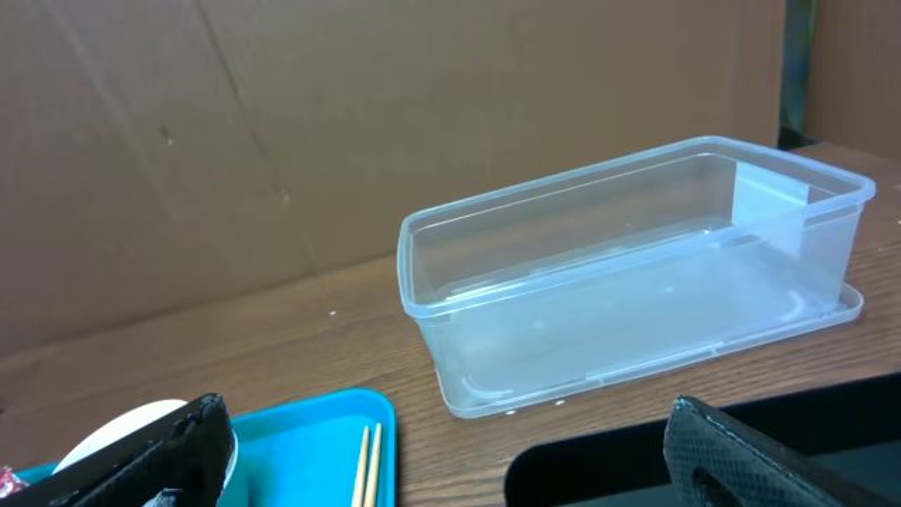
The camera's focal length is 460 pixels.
1. how far is the wooden chopstick located at (363, 445) away from the gripper tips
No need to be exact. Spell it out.
Twenty-seven centimetres.
